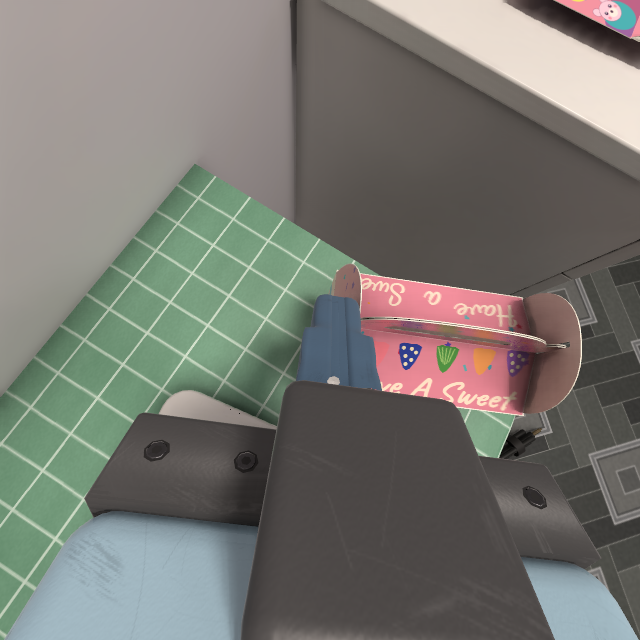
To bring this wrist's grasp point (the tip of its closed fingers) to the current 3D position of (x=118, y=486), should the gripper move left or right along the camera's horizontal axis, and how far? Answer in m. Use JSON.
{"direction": "left", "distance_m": 0.042}

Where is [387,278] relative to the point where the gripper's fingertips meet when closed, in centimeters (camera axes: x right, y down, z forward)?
(3.9, -2.8, 5.9)

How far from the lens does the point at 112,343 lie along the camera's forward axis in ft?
0.891

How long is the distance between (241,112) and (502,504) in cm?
38.6

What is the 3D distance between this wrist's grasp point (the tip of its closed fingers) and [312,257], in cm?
15.5

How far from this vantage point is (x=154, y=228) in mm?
295

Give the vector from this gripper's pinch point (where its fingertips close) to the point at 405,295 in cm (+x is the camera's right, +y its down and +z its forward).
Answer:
(5.0, -1.6, 5.2)

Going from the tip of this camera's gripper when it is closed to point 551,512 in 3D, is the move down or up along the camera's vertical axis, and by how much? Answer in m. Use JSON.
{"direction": "down", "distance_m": 0.039}

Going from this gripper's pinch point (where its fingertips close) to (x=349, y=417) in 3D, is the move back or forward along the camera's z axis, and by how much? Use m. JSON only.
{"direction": "back", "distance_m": 0.108}

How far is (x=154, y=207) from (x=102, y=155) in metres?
0.075

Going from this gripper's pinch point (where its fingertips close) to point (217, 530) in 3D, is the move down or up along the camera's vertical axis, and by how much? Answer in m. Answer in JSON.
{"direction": "down", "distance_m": 0.035}

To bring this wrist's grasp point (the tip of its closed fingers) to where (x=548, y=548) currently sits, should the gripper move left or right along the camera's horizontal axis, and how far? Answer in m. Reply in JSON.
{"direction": "right", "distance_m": 0.036}

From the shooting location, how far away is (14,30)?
14.7 centimetres

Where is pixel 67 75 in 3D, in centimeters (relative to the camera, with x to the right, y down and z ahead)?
(-13.8, -13.4, 17.6)

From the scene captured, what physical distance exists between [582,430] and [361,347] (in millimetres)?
1266

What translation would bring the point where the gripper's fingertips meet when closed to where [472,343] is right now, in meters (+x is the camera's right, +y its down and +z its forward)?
(0.086, 0.014, 0.036)

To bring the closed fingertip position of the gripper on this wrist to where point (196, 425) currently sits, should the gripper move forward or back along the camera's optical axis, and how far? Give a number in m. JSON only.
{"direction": "back", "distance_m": 0.088}

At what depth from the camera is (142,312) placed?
10.97 inches

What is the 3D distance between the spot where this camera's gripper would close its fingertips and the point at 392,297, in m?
0.066

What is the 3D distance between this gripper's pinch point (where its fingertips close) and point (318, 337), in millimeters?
40
